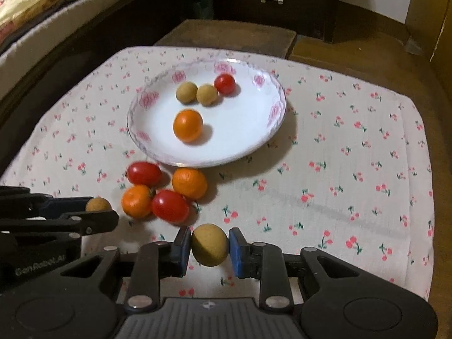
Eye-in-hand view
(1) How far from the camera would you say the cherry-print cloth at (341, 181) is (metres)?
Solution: 0.216 m
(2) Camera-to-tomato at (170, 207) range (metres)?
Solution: 0.207 m
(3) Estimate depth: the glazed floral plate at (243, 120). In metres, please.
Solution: 0.269 m
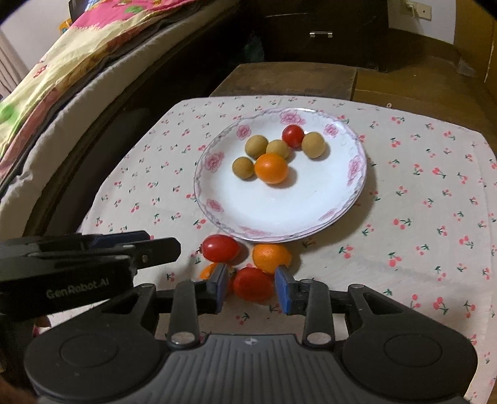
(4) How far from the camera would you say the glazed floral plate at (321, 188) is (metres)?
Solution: 0.233 m
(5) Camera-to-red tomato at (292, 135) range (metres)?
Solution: 0.255 m
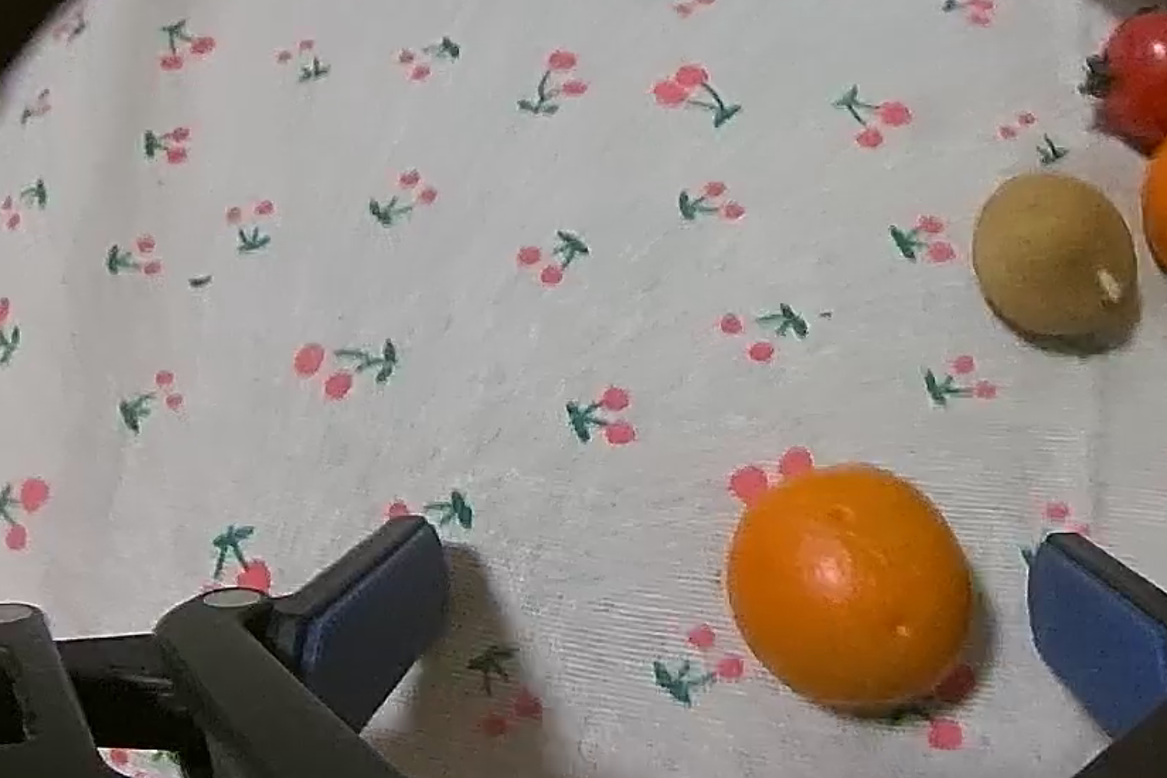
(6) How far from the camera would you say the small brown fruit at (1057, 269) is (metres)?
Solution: 0.172 m
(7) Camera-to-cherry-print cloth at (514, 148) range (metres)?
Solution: 0.210 m
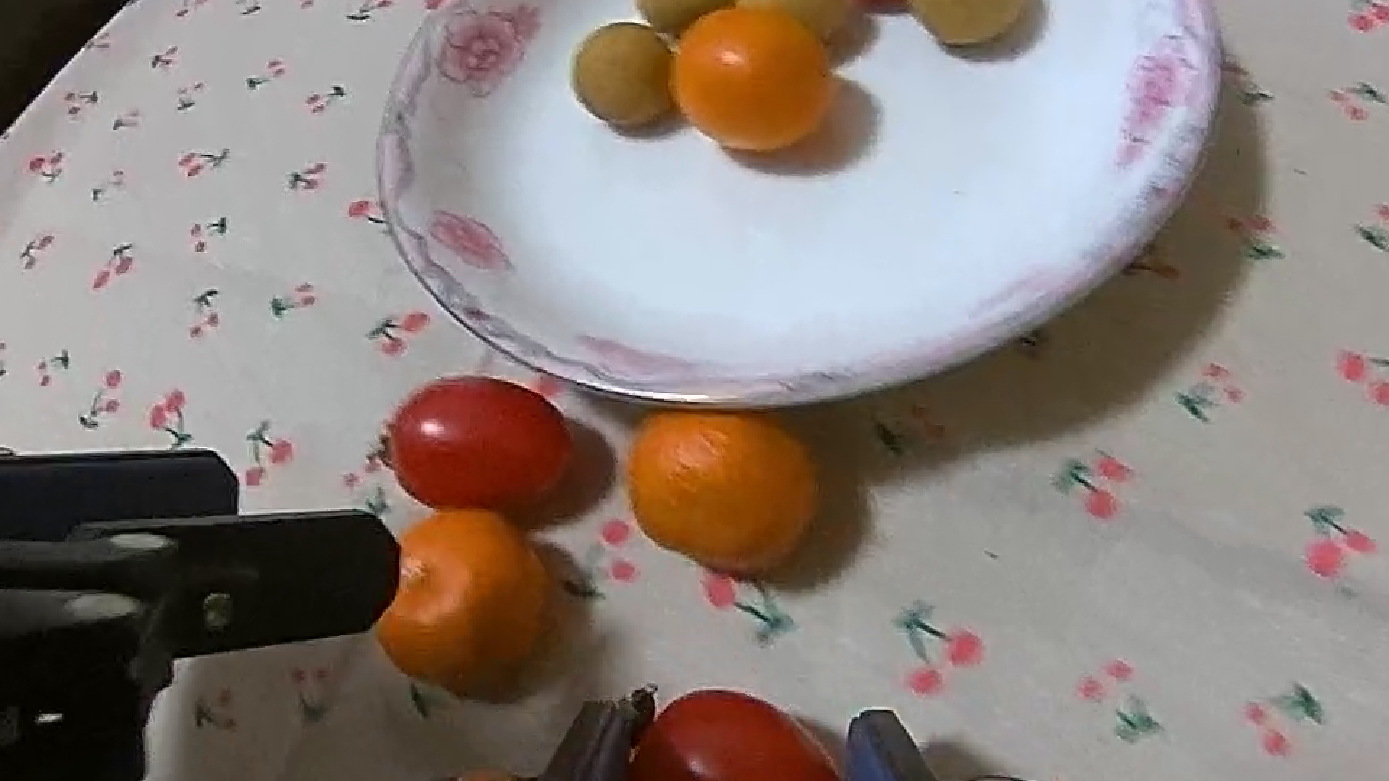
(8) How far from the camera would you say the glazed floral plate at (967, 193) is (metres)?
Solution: 0.222 m
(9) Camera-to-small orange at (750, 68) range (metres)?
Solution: 0.217 m
